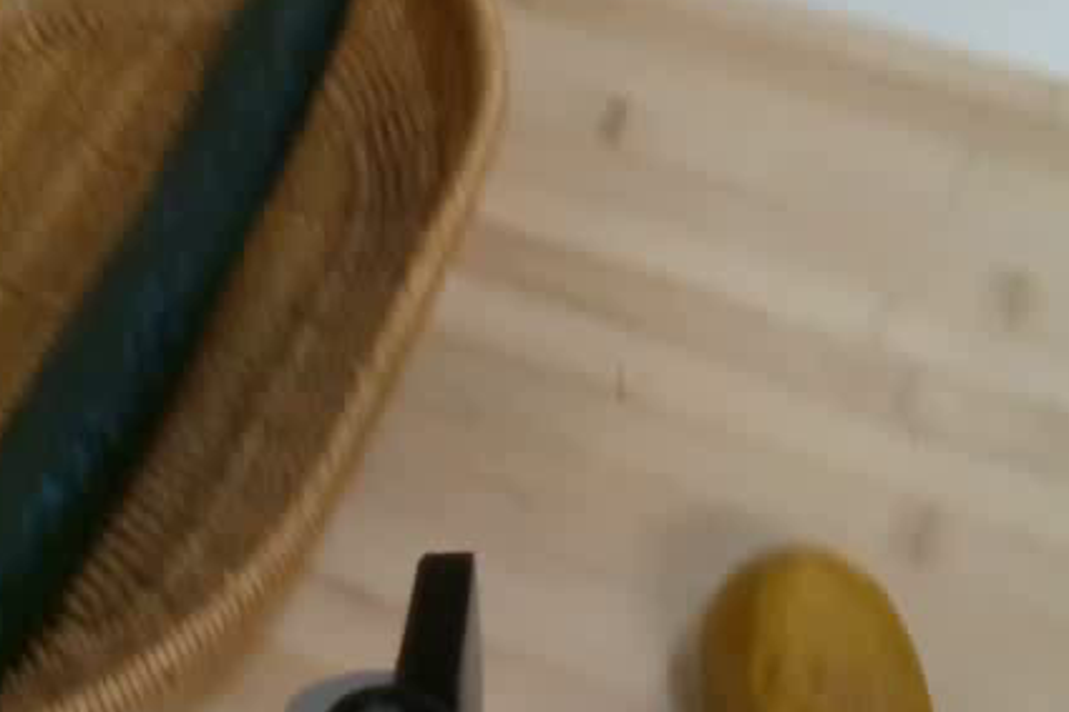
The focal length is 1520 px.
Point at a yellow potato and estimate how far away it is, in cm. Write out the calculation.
Location: (818, 710)
Edge pixels: (702, 699), (928, 687)
Apparent span = √((928 - 702)² + (699 - 687)²) = 226 px
True span ≈ 5.9 cm
Distance from the camera = focal length × true span / apparent span = 1520 × 5.9 / 226 = 39.7 cm
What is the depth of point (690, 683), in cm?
44.4
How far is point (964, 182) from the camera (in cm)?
53.8
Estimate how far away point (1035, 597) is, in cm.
45.9
